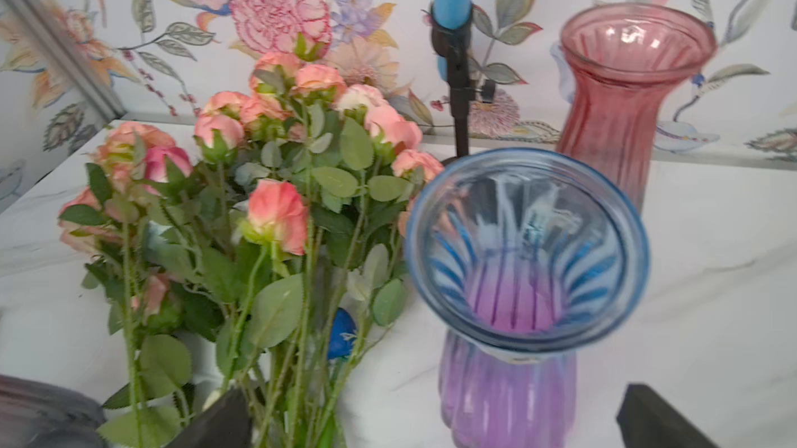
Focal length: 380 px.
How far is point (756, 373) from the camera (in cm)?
31.4
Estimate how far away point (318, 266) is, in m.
0.40
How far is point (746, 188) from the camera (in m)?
0.44
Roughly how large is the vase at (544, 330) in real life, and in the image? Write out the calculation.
Physical size ≈ 17.7 cm
Edges: (503, 149), (568, 432)
Size in pixels = √((568 − 503)² + (432 − 149)²) = 290 px
